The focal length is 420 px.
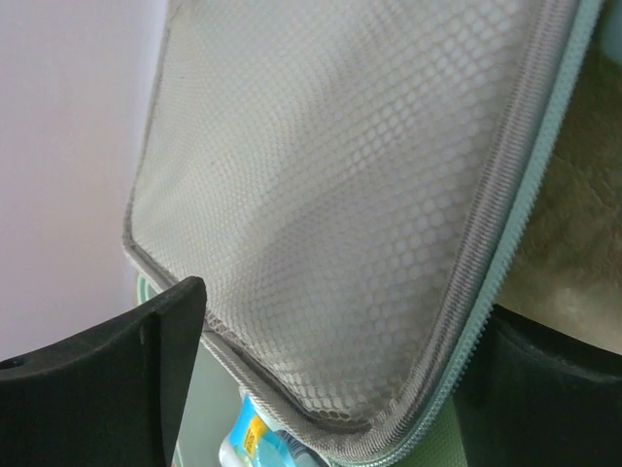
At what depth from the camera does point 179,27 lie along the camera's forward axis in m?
0.266

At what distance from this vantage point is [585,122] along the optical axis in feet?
0.411

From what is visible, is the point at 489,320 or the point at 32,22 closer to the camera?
the point at 489,320

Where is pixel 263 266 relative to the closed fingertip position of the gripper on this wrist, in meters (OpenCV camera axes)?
(-0.020, -0.006, 0.004)

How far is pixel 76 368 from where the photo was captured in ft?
0.241

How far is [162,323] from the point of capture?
0.111 meters

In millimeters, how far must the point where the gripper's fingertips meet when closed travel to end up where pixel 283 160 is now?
46

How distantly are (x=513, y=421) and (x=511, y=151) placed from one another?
58 millimetres

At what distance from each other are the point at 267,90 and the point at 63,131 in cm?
39.4

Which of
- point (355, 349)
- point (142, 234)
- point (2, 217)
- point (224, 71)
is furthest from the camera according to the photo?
point (2, 217)

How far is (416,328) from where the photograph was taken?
0.344 ft

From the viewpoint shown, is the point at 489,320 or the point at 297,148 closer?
the point at 489,320

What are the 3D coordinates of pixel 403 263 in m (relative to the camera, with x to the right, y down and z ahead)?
(0.024, 0.008, 0.109)

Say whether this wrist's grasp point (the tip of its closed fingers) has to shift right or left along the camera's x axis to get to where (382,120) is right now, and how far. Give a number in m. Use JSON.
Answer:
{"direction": "right", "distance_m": 0.018}

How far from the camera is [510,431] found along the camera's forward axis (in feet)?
0.286

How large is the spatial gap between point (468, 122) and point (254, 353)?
0.103 meters

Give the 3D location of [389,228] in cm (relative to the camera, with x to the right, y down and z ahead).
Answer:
(2.1, -0.1, 11.4)

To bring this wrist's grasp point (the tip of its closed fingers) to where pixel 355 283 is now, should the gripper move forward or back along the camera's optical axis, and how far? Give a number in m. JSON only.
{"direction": "back", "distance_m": 0.031}

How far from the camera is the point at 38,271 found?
67.4 centimetres

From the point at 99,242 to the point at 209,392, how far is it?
425 mm

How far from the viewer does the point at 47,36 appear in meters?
0.376

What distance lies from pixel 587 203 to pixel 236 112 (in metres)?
0.140

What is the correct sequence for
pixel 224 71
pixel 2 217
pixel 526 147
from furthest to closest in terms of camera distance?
pixel 2 217, pixel 224 71, pixel 526 147

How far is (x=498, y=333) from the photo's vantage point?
0.308ft

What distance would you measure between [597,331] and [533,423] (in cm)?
7.9

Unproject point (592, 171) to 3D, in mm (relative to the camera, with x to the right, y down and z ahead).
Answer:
(87, -19, 127)

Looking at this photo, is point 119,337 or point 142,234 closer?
point 119,337
